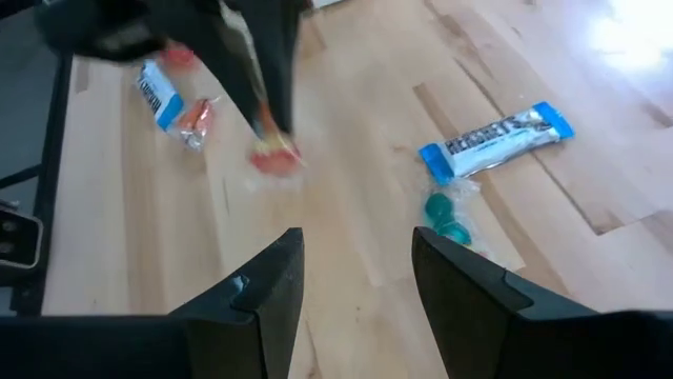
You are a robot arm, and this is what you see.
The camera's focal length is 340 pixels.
Question: What's the z-distance of the spot at (x=611, y=176) from the camera, in cm? A rough figure will do. Just the number.
Answer: 21

Question: How far does the spot at (x=610, y=282) lie from the point of view of this shot, in cm? A rough figure will do. Just the number.
Answer: 18

Question: Depth to the spot at (x=21, y=174), please. Give it in cm. A rough figure will do. Just the number.
Answer: 162

Question: Depth to the spot at (x=483, y=313), please. Give it in cm. A rough figure will do. Just the number.
Answer: 7

Question: Is the spot at (x=241, y=173) located more distant from the camera compared to the spot at (x=480, y=301)? Reply YES or NO.
Answer: YES

